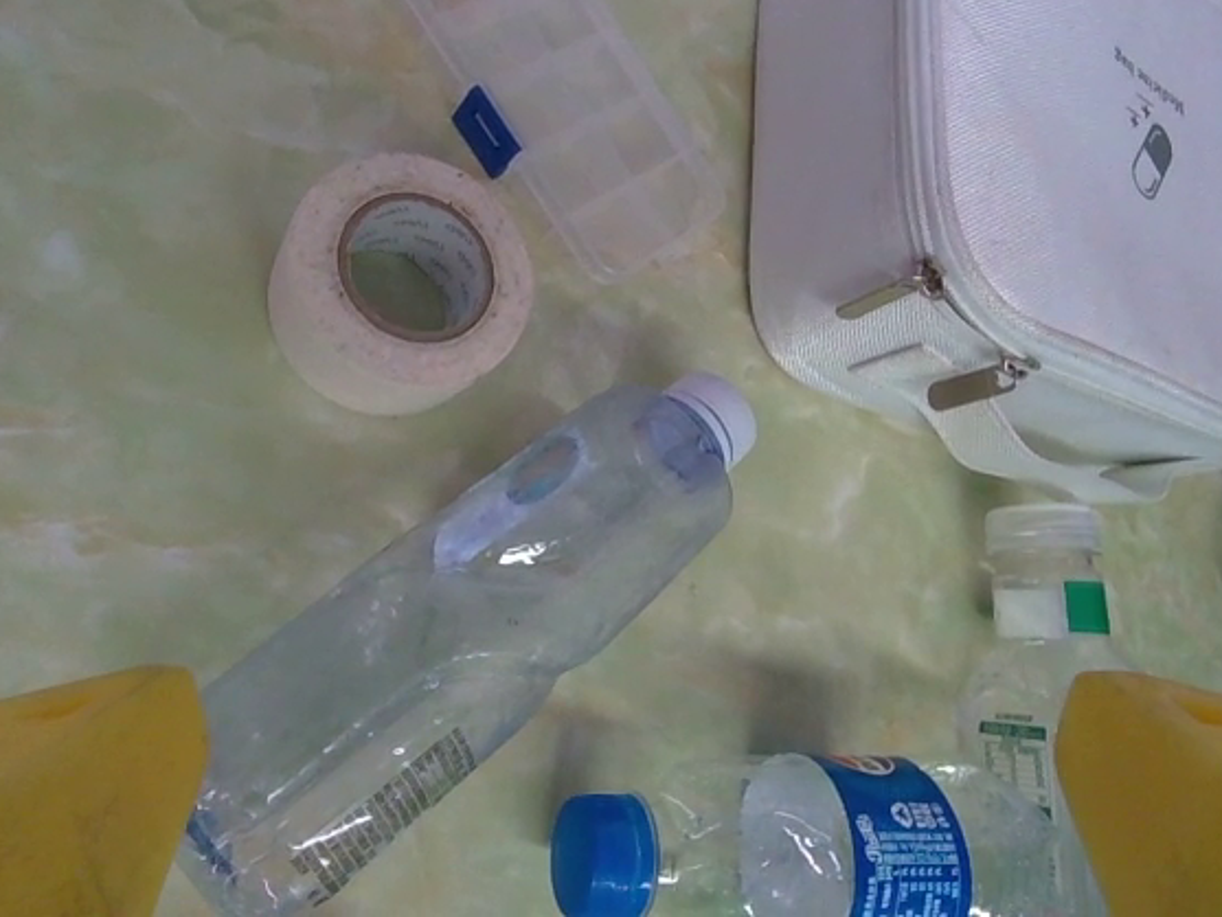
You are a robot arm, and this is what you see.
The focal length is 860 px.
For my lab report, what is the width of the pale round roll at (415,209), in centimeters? 7.1
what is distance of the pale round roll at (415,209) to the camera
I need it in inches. 9.4
